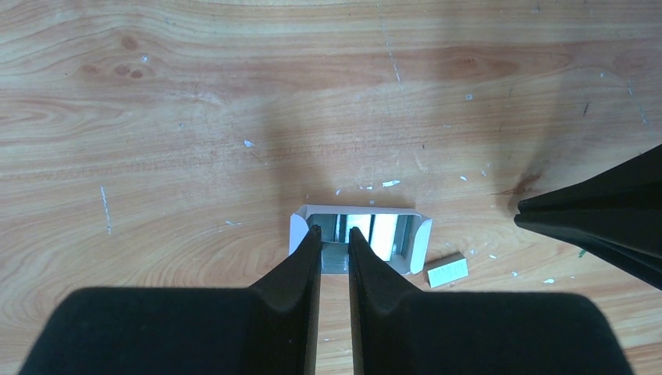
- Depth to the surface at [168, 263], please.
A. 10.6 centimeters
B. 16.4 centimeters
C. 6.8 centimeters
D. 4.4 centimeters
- B.
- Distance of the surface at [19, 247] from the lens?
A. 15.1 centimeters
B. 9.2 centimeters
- A.
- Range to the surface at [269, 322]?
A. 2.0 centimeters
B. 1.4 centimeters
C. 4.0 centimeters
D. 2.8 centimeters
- C.
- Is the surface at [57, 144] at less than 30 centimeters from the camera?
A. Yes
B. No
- A.
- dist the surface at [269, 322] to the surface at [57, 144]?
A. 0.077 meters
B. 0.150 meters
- B.
